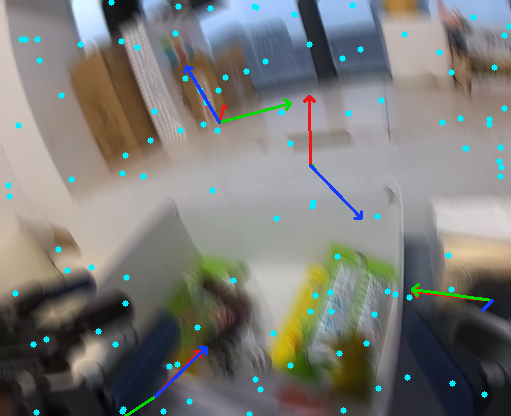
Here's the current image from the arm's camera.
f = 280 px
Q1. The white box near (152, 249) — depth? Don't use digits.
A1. Three hundred twenty-nine millimetres.

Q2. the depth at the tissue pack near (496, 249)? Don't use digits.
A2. One hundred sixty-two millimetres.

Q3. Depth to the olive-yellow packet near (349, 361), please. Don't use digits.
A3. One hundred ninety millimetres.

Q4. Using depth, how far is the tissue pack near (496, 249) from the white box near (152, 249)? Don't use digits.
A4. Three hundred seventy-three millimetres.

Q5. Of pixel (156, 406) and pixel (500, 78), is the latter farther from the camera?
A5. Yes.

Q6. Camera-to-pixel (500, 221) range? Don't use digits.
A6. One hundred fifty-six millimetres.

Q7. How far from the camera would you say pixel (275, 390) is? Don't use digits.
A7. Two hundred ten millimetres.

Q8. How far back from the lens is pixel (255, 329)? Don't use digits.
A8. Two hundred eighty-two millimetres.

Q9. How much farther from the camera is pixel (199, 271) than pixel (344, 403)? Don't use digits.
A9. Two hundred three millimetres.

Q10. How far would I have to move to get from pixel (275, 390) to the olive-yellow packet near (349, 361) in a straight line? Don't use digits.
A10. Seventy-five millimetres.

